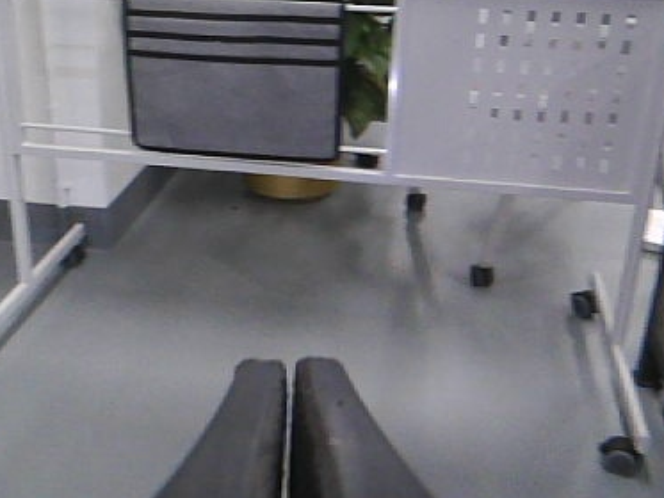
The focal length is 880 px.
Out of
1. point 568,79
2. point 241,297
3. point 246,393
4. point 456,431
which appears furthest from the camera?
point 241,297

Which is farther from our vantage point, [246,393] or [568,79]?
[568,79]

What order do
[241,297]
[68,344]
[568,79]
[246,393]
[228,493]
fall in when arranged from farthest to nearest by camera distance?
1. [241,297]
2. [68,344]
3. [568,79]
4. [246,393]
5. [228,493]

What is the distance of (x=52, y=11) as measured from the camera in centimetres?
193.8

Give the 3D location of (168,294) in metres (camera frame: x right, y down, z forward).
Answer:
(-0.377, 0.105, 2.018)

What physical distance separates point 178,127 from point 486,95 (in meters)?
0.567

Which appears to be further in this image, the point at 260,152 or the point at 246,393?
the point at 260,152

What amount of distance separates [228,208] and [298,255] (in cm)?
33.8

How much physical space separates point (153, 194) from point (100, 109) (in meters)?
0.475

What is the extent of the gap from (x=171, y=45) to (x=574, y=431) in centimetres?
100.7

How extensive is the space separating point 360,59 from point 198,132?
24.92 inches

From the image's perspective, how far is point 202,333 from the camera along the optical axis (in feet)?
6.144

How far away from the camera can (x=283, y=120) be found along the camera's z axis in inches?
62.77

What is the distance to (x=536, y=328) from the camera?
195.6 cm

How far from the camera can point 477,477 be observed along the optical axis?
4.977 ft

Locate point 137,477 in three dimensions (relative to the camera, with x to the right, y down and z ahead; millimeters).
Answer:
(-322, 379, 1474)

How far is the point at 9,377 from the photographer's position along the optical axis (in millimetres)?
1707

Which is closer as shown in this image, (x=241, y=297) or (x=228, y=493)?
(x=228, y=493)

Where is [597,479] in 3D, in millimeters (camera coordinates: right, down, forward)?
(443, 386, 1534)

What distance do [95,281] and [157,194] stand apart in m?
0.513

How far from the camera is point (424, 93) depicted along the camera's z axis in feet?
5.104

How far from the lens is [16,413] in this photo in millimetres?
1609

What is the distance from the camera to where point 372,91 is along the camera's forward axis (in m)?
2.186
